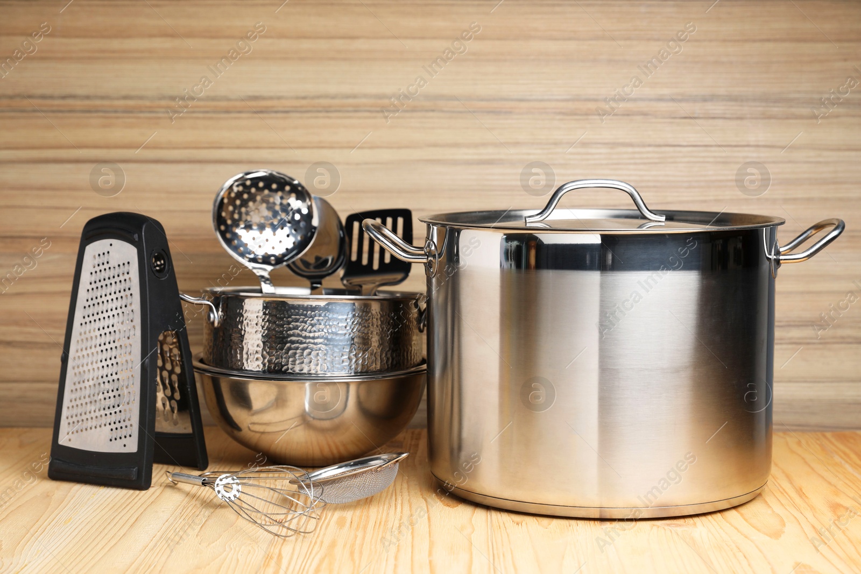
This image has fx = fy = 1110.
1. Which measures more along its longest side: the stainless steel pot lid or the box grater?
The stainless steel pot lid.
2. What distance is the box grater from the camera at?
0.974 metres.
3. Determine the physical width of the box grater.
0.115 metres.
4. Camera-wise, the small mesh sieve or the stainless steel pot lid, which is closer?
The small mesh sieve.
